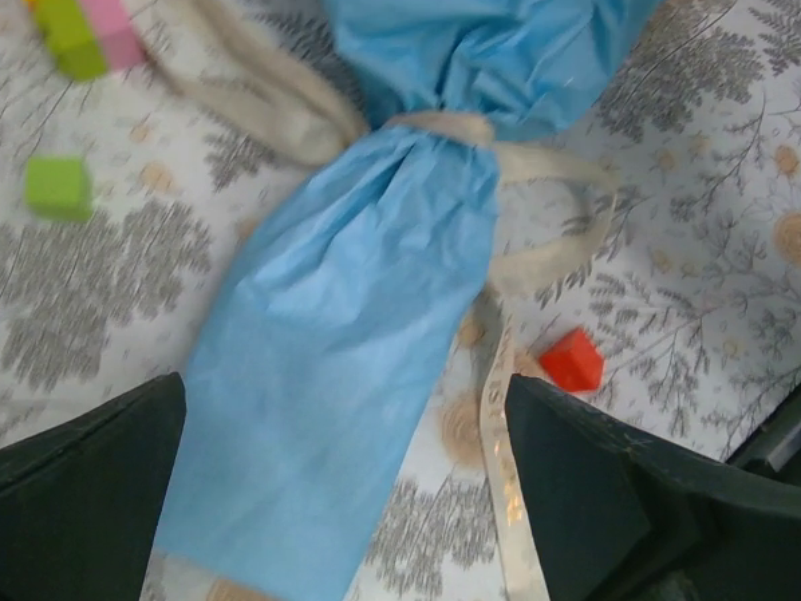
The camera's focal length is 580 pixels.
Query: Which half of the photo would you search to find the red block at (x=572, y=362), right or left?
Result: Right.
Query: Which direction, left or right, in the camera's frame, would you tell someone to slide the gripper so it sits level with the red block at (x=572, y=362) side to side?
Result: Right.
